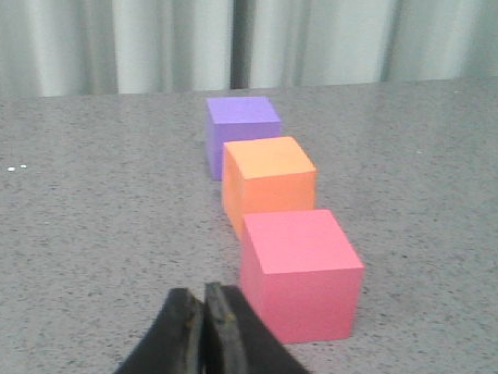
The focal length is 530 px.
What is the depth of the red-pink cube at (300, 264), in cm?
33.7
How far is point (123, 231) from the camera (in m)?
0.435
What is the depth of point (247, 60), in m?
0.711
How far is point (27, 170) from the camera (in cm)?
51.3
